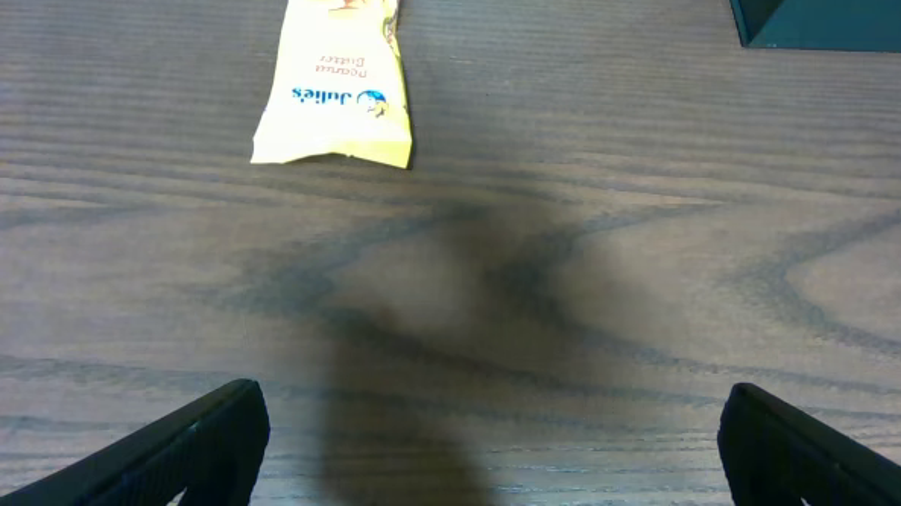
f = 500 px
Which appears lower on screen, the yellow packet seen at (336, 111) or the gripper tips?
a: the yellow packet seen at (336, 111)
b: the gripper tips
b
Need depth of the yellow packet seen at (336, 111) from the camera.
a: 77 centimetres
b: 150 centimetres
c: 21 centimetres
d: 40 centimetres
c
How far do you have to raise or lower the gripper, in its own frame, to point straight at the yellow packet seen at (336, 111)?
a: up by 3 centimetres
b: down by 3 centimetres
a
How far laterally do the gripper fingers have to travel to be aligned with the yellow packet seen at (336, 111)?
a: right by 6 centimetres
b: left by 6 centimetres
b
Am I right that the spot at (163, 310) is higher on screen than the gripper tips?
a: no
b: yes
b
